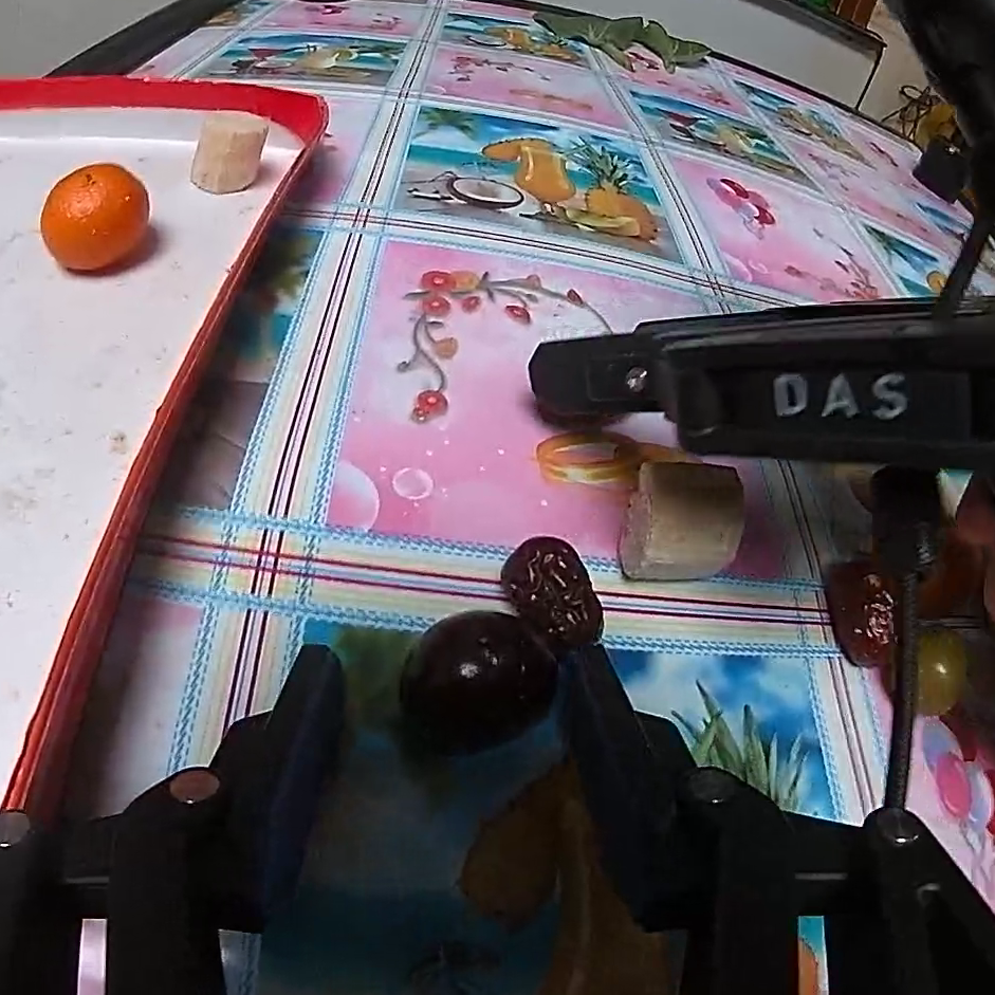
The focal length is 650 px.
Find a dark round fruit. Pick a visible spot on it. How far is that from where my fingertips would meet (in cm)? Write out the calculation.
Where the fingertips would meet: pixel (449, 663), depth: about 13.1 cm
Dark round fruit: pixel (478, 683), depth: about 11.1 cm
Ahead = object depth - fingertip depth = 11.1 - 13.1 = -2.0 cm
Right of the fingertips: about 0.5 cm
Down from the fingertips: about -0.2 cm
Total distance = sqrt(ahead^2 + right^2 + down^2) = sqrt((-2.0)^2 + 0.5^2 + (-0.2)^2) = 2.1 cm
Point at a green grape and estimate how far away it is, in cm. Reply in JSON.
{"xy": [940, 667], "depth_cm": 12.9}
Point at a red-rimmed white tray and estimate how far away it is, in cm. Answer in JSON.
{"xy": [81, 636], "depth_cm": 9.6}
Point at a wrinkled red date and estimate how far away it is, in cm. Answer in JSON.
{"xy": [552, 588], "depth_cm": 13.3}
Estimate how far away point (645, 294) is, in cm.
23.1
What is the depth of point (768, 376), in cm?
8.6
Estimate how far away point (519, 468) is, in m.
0.169
